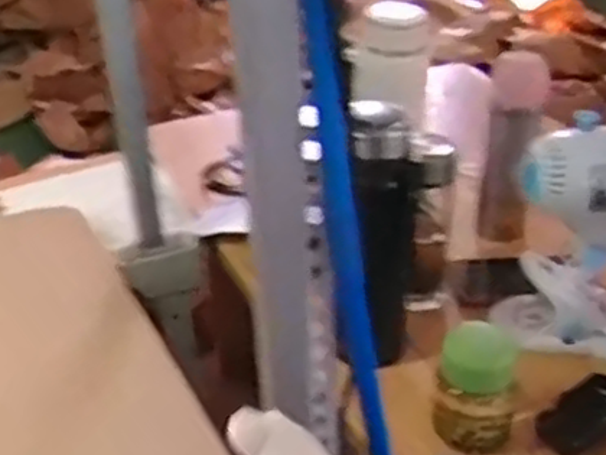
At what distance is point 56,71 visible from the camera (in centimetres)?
267.4

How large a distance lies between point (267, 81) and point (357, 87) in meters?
0.668

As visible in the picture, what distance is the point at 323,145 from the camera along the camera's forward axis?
602 millimetres

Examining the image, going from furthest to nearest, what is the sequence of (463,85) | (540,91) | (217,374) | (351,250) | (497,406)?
(463,85) > (217,374) > (540,91) > (497,406) > (351,250)

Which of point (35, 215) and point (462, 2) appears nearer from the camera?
point (35, 215)

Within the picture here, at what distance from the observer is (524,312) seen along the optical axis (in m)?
0.959

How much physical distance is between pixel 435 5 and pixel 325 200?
2229 mm

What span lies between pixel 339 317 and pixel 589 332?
13.57 inches

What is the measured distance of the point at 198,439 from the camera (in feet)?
2.513

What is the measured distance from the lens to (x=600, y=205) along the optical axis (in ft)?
2.666

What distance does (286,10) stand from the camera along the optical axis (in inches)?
21.31

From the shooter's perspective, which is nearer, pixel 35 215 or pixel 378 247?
pixel 378 247

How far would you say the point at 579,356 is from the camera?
91.7cm

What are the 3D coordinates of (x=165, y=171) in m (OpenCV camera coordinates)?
(-0.172, -0.070, 1.157)

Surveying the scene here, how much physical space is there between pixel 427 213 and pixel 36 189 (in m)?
0.503

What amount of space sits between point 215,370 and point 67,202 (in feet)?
0.889

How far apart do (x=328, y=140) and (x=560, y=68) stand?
2223mm

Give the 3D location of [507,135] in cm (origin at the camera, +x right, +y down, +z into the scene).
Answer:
(21.6, -9.8, 97.5)

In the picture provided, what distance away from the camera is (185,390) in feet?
2.654

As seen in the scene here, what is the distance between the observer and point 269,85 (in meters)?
0.573

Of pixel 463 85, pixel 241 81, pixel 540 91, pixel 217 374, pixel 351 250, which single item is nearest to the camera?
pixel 241 81

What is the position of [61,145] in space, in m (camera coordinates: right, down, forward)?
(-0.630, -0.213, 2.425)
